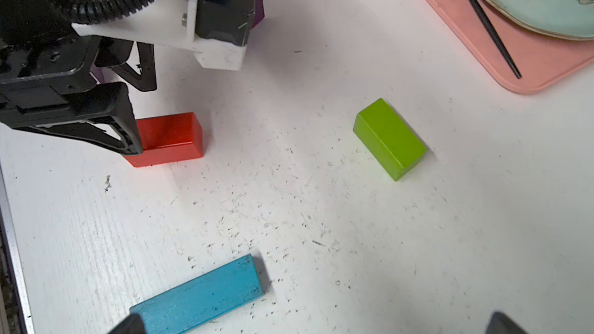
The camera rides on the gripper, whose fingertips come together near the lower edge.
Could you say whether the red brick near (170, 139) or the blue bar is closer to the end effector tips?
Answer:
the blue bar
How far is the green brick near (389, 139) in front of your fingers, counting only the gripper's forward direction?
Answer:
196 millimetres
Compute the lateral displacement of the green brick near (389, 139) from the center of the fingertips.
Answer:
60 millimetres to the right
